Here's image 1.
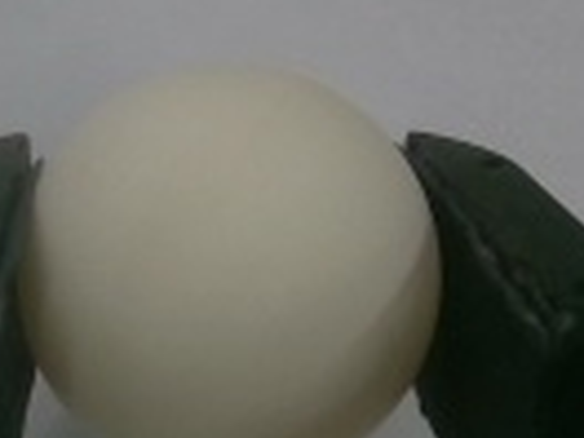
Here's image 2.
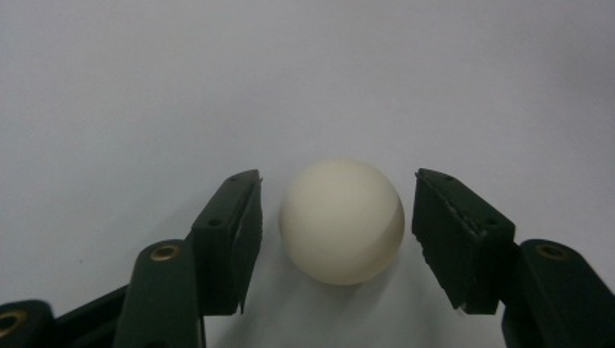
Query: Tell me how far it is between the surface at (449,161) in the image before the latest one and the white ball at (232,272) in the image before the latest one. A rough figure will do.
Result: 26 mm
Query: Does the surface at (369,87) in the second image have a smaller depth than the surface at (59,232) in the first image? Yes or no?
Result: no
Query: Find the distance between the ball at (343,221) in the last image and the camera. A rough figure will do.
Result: 71 mm
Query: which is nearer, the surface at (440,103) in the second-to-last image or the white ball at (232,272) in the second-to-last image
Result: the white ball at (232,272) in the second-to-last image
